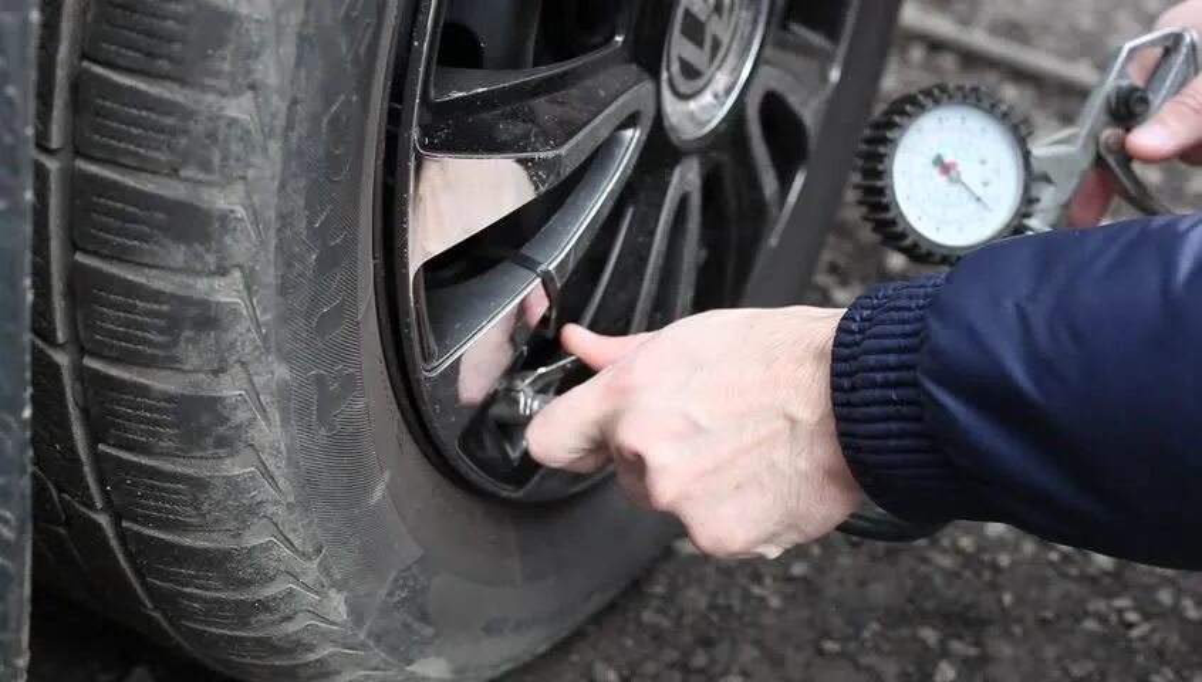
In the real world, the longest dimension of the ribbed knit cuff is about 8.3 cm.
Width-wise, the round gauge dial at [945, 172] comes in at 8.0 cm.
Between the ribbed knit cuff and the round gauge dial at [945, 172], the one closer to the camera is the ribbed knit cuff.
